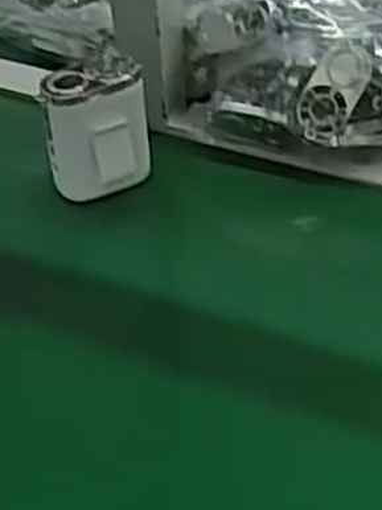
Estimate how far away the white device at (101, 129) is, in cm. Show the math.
Opposite edges: (87, 60), (108, 196)
Physical size ≈ 9.2 cm
Apparent size = sqrt((108 - 87)^2 + (196 - 60)^2) = 138 px
Focal length ≈ 930 px
Depth = focal length * physical size / apparent size = 930 * 9.2 / 138 = 62.0 cm
